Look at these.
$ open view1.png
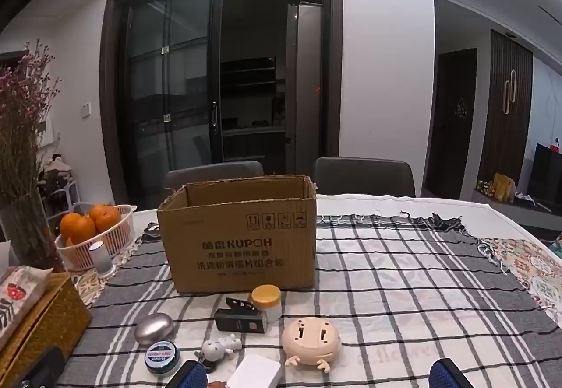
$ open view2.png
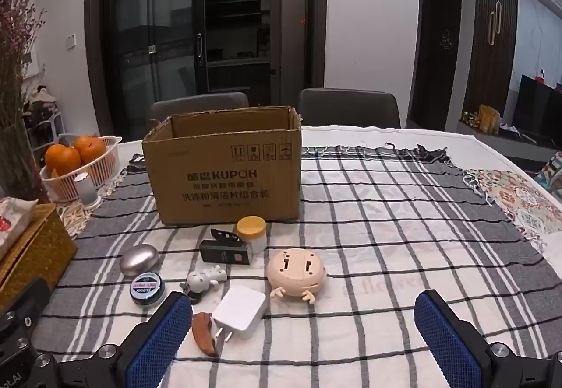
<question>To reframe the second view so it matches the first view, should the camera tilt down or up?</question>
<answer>Up.</answer>
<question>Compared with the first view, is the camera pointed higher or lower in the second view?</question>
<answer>Lower.</answer>
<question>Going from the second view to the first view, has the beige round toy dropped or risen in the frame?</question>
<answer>Dropped.</answer>
